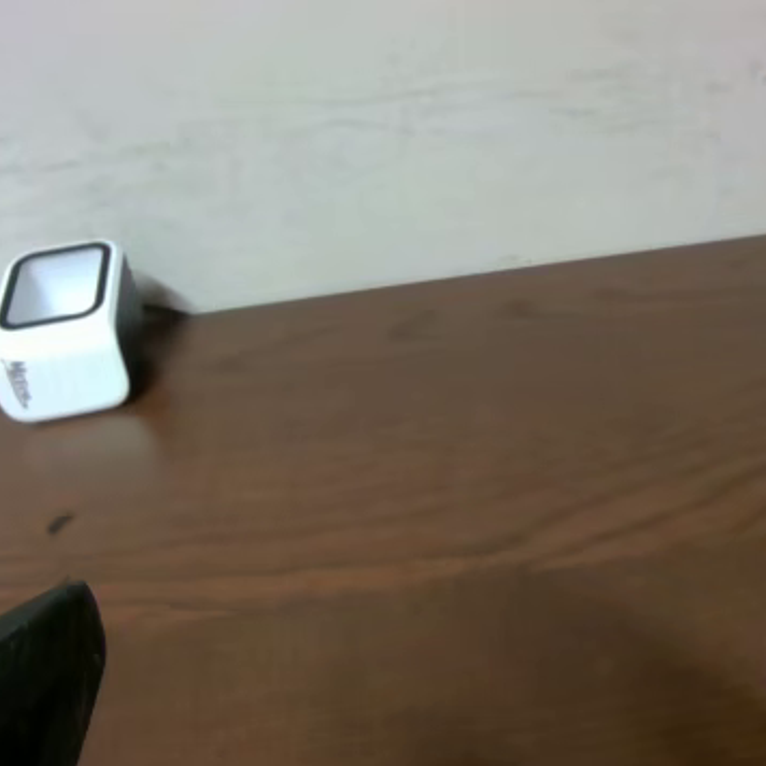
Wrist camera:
Relative to my gripper, is the small white scanner at <61, 343> on the left or the right? Tell me briefly.
Answer: The small white scanner at <61, 343> is positioned to the gripper's left.
Along the gripper's pointing direction, would the small white scanner at <61, 343> lie beyond a 20 cm advance?
Answer: Yes.
